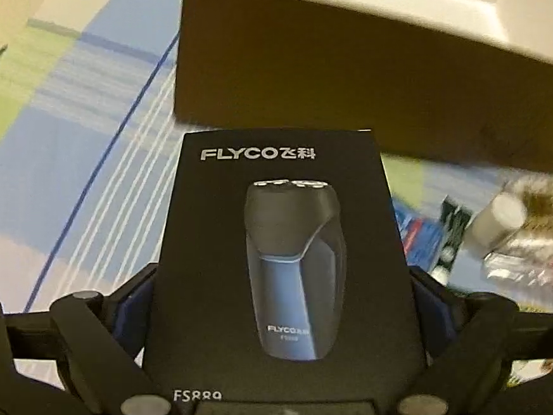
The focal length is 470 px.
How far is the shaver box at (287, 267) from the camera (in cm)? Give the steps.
Physical size ~ 6.3 cm
Endpoints: (159, 263), (407, 271)
Apparent size = sqrt((407 - 159)**2 + (271 - 263)**2) = 248 px
Depth = focal length * physical size / apparent size = 470 * 6.3 / 248 = 11.9 cm
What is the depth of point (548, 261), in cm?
30.0
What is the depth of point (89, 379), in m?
0.07
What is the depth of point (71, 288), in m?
0.24
